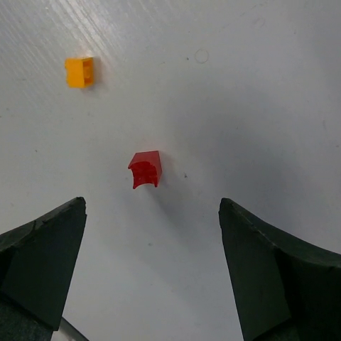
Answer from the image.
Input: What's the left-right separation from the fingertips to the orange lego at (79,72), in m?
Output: For the orange lego at (79,72): 0.041 meters to the left.
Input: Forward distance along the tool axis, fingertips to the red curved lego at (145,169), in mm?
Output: Approx. 31 millimeters.
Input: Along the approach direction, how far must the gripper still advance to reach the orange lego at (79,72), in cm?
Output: It's 6.1 centimeters.
